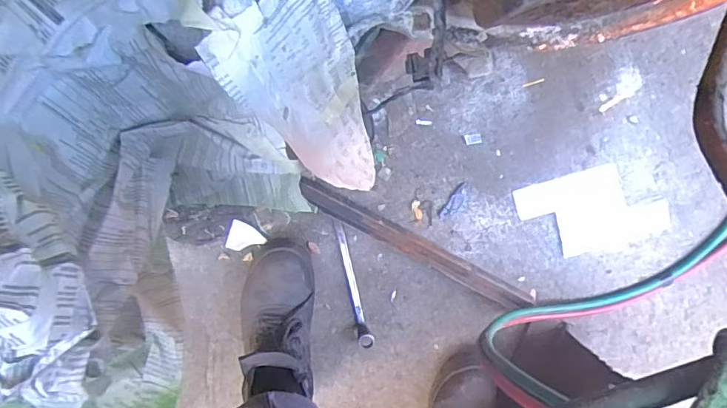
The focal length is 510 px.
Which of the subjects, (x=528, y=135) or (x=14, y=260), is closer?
(x=14, y=260)

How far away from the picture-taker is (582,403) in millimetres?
351

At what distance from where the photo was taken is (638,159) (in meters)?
0.916

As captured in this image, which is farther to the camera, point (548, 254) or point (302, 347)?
point (548, 254)

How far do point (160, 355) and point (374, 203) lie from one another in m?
0.495

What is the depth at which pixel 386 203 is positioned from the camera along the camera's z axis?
874 mm

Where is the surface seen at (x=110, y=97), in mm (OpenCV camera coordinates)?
(-181, -77, 367)

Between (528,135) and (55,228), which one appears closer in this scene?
(55,228)

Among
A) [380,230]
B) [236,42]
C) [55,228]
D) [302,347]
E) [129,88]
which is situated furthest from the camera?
[380,230]

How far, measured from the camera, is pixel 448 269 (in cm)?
90.0

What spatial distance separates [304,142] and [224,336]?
60.2 cm

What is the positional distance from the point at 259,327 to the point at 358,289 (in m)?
0.184

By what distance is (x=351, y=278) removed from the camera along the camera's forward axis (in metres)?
0.881

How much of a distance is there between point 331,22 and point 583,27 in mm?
202

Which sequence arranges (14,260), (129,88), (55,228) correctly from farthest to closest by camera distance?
(129,88), (55,228), (14,260)

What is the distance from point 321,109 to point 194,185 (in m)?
0.183

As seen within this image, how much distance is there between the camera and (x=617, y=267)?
940 millimetres

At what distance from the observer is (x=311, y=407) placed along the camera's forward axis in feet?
2.205

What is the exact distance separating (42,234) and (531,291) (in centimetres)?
82.2

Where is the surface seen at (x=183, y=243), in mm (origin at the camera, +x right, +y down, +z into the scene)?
(-295, 65, 839)

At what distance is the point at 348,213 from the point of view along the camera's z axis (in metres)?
0.861

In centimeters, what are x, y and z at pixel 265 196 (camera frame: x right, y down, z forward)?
(-9.6, -0.8, 49.9)

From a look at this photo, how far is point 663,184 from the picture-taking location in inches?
36.32
